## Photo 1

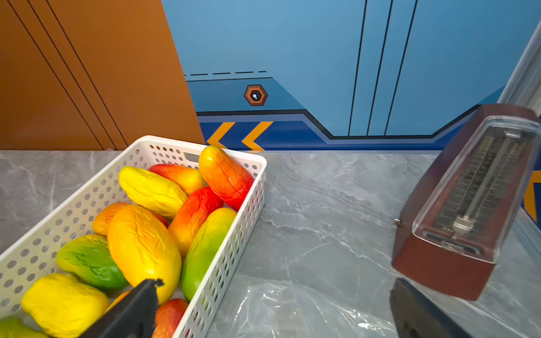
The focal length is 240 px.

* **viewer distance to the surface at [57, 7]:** 15.7 in.
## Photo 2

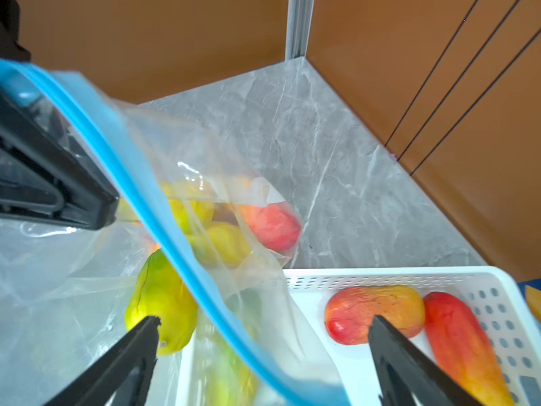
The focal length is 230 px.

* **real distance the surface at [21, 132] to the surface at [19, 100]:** 0.5 in.
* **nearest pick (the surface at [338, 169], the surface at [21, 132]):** The surface at [21, 132].
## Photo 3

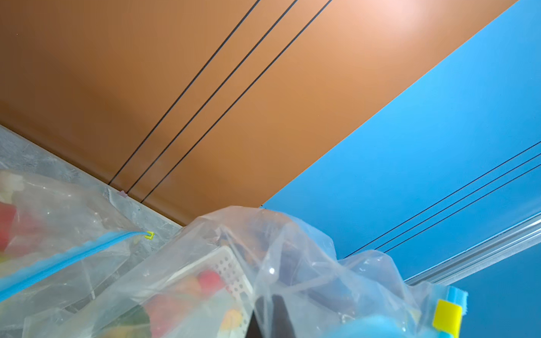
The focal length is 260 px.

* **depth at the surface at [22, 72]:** 15.7 in.
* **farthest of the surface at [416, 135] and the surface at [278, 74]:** The surface at [416, 135].
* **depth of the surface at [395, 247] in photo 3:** 29.2 in.
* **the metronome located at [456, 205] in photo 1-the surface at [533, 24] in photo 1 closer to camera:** The metronome located at [456, 205] in photo 1.
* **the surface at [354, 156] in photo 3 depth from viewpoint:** 21.5 in.
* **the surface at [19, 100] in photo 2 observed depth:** 2.8 in.
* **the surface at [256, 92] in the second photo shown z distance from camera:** 20.0 in.
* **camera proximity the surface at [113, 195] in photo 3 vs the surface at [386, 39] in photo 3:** The surface at [386, 39] in photo 3.
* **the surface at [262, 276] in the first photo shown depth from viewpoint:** 12.9 in.
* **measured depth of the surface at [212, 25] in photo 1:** 15.4 in.
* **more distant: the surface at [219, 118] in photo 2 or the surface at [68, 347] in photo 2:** The surface at [219, 118] in photo 2.
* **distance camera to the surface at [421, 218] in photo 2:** 14.8 in.
